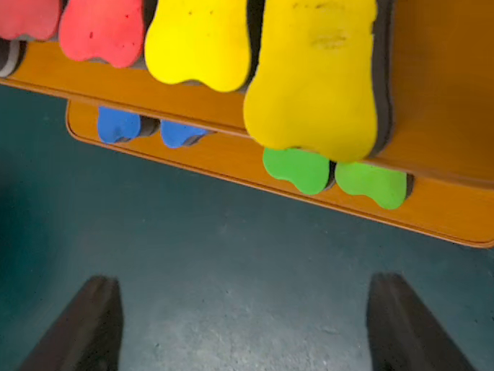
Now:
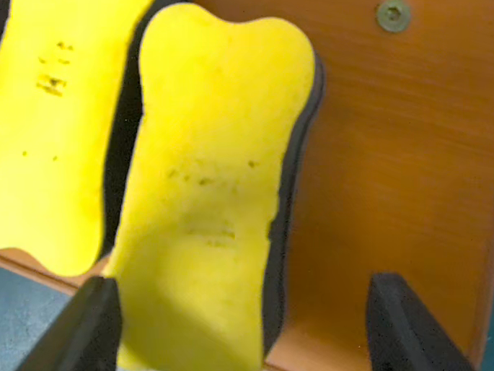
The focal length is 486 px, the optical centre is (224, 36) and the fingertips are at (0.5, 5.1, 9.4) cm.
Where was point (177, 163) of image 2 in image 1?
out of view
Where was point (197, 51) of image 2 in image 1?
out of view
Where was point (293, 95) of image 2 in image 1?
out of view
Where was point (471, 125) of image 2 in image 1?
out of view
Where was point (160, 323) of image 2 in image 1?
[296, 109]
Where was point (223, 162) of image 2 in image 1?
out of view
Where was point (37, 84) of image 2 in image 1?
out of view
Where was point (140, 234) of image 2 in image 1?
[276, 51]
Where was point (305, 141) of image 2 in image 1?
out of view
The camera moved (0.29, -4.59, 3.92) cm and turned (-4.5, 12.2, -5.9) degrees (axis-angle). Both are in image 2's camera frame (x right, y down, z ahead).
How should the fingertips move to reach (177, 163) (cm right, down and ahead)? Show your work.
Same point in image 1: out of view, so can't triangulate
Depth ≈ 9.8 cm
Right of the camera ≈ -1.0 cm
Down from the camera ≈ 2.4 cm
From the fingertips = (right, down, depth) - fingertips = (-1.0, 2.4, 9.8) - (0.5, 5.1, 9.4) = (-1.5, -2.7, 0.4) cm
Between the fingers? no
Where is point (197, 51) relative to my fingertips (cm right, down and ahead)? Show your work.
Same point in image 1: out of view, so can't triangulate
Depth ≈ 10.2 cm
Right of the camera = (x - centre x) * depth / focal length = (197 - 224) * 10.2 / 486 = -0.6 cm
Down from the camera = (y - centre y) * depth / focal length = (51 - 36) * 10.2 / 486 = 0.3 cm
From the fingertips = (right, down, depth) - fingertips = (-0.6, 0.3, 10.2) - (0.5, 5.1, 9.4) = (-1.1, -4.8, 0.8) cm
Between the fingers? no
